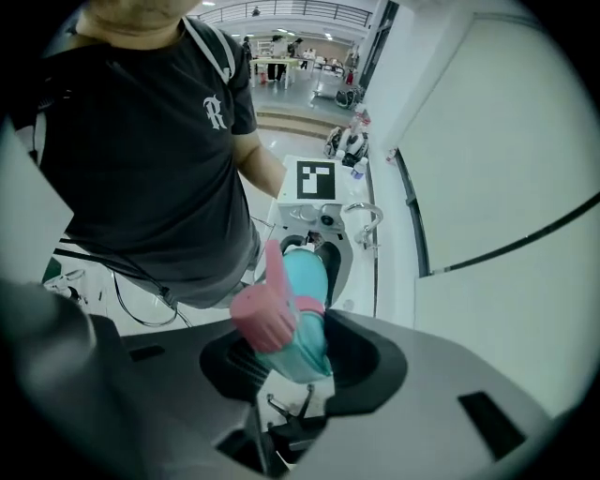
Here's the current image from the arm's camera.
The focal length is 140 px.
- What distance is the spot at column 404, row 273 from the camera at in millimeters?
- 1109 mm
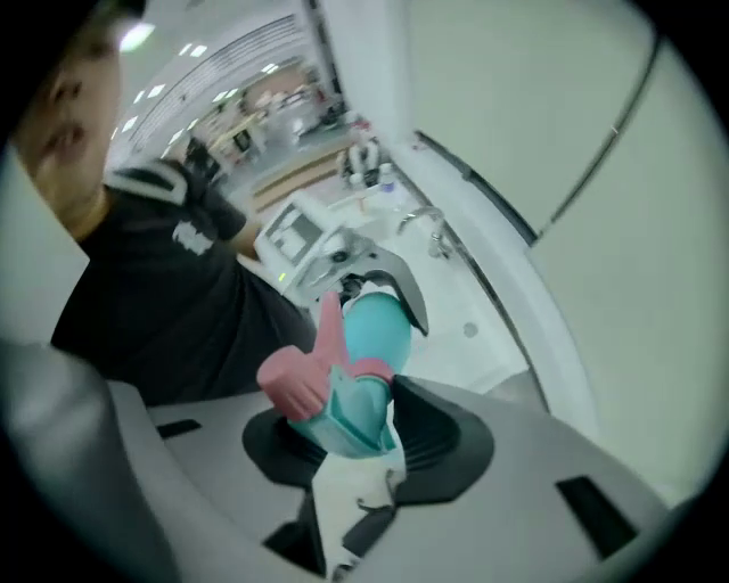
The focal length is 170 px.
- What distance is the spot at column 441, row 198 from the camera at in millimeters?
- 1408 mm
